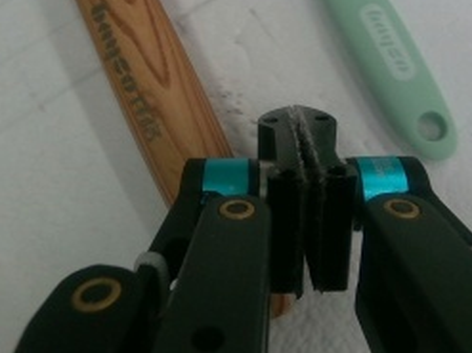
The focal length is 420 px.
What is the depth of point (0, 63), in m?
0.127
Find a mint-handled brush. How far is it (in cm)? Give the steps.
Position in the image: (381, 44)
Edges: (345, 37), (394, 11)
Apparent size = sqrt((394 - 345)^2 + (37 - 11)^2) = 55 px
True size: about 1.6 cm
Depth = focal length * true size / apparent size = 420 * 1.6 / 55 = 12.2 cm
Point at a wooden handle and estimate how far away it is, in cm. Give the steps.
Position in the image: (167, 109)
Edges: (103, 62), (172, 30)
Apparent size = sqrt((172 - 103)^2 + (62 - 30)^2) = 76 px
True size: about 2.1 cm
Depth = focal length * true size / apparent size = 420 * 2.1 / 76 = 11.6 cm
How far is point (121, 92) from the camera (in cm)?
11.4
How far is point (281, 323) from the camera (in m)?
0.101
